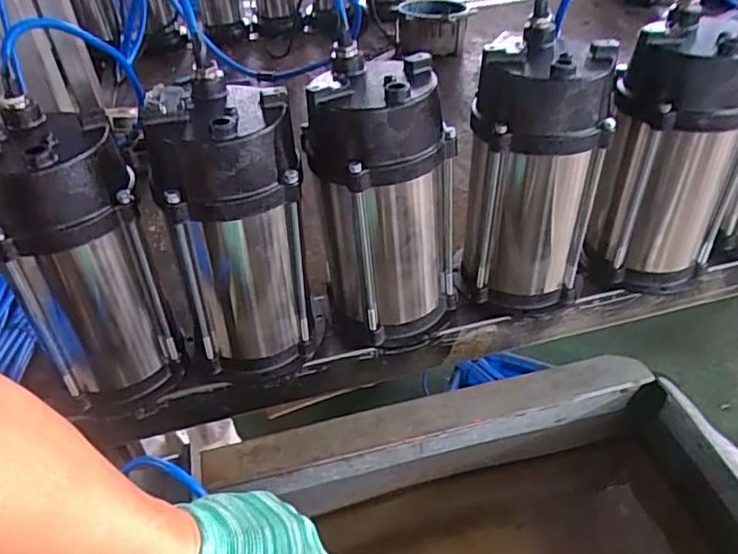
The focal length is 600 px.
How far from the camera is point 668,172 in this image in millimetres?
580

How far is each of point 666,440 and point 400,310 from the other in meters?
0.29

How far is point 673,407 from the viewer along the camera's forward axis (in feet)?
1.80

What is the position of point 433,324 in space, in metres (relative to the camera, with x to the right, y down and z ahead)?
(0.066, 0.049, 0.607)

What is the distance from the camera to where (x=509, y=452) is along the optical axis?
58.5cm

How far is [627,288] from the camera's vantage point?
63.9 centimetres

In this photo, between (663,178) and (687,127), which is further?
(663,178)

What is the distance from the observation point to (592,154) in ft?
1.73

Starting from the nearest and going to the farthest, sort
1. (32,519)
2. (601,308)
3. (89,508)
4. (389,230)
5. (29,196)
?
(32,519) < (89,508) < (29,196) < (389,230) < (601,308)

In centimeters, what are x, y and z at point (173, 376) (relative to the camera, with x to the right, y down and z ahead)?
(-19.0, 9.7, 57.9)

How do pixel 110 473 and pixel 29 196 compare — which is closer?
pixel 110 473

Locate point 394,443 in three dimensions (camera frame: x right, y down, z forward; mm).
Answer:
(23, 149, 533)

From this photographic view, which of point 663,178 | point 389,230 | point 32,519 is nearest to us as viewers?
point 32,519

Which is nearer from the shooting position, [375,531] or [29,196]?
[29,196]

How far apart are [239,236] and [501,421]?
0.29 m

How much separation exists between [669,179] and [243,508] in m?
0.49

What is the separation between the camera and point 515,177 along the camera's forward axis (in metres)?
0.55

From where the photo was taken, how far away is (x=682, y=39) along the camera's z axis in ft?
1.71

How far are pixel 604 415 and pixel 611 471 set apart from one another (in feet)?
0.29

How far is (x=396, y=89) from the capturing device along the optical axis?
46.0 cm

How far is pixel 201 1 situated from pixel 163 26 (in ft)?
0.30

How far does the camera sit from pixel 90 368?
54.2 centimetres

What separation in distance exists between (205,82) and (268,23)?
853 millimetres
